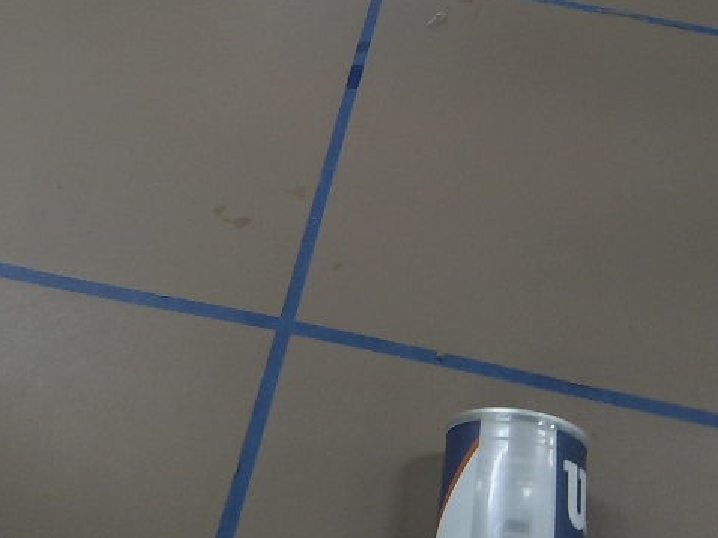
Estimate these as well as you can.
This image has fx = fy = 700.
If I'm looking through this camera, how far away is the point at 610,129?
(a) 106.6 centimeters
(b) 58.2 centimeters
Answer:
(b)
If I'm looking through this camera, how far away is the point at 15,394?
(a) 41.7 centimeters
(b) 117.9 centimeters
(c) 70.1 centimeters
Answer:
(a)
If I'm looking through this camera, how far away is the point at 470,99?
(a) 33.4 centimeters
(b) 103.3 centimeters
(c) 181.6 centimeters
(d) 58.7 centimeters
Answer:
(d)
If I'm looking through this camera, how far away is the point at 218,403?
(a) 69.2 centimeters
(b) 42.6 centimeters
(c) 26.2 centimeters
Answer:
(b)
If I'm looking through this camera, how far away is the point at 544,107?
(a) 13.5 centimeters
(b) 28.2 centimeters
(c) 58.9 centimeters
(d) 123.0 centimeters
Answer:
(c)
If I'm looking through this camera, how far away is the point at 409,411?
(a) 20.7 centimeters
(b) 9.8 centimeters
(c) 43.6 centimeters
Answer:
(c)
